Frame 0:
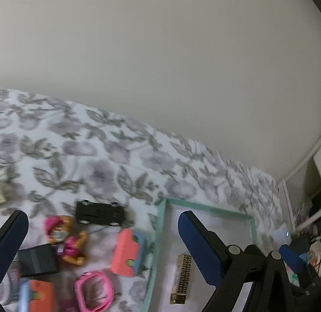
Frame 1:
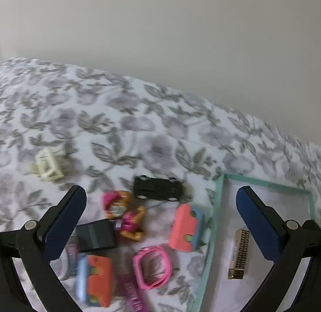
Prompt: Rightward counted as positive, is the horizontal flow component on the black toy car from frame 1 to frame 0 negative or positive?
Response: negative

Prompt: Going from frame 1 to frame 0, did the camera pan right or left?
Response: right

